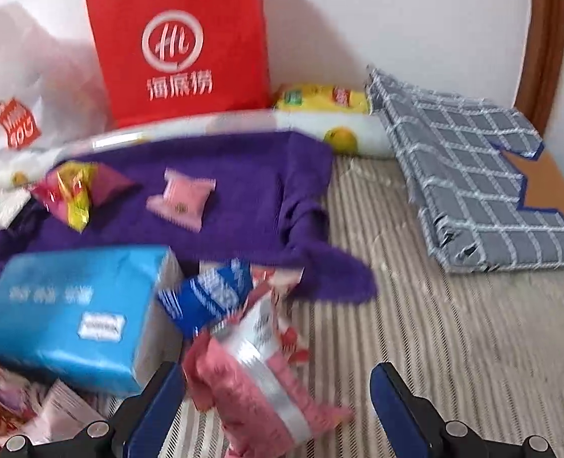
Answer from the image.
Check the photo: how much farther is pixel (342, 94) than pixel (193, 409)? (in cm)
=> 28.7
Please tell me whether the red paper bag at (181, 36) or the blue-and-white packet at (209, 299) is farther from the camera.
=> red paper bag
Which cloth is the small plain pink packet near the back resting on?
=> The small pink packet is on the purple cloth.
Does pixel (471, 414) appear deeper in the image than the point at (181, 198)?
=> no
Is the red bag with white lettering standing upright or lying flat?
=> Standing upright
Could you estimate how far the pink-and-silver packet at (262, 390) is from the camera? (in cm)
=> 11.5
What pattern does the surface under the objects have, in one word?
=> Striped
